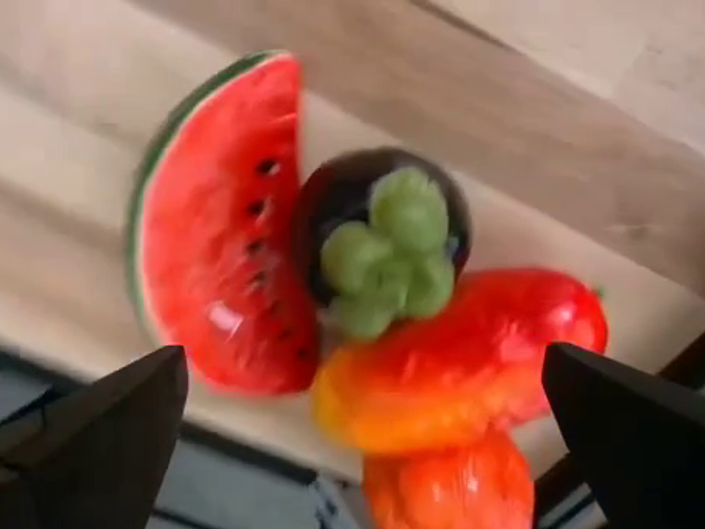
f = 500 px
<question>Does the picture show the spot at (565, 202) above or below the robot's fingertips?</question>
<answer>Above.</answer>
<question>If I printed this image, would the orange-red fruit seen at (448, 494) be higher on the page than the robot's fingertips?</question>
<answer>No.</answer>
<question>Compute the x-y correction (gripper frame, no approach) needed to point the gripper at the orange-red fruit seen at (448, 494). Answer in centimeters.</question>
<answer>4.0 centimeters right, 10.1 centimeters down.</answer>
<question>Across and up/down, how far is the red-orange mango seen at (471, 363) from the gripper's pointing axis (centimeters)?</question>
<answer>3.8 centimeters right, 3.0 centimeters down.</answer>
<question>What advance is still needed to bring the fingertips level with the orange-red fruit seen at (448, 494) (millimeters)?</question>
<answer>65 millimeters.</answer>
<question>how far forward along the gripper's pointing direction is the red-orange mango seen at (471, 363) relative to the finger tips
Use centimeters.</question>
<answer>5.0 centimeters.</answer>
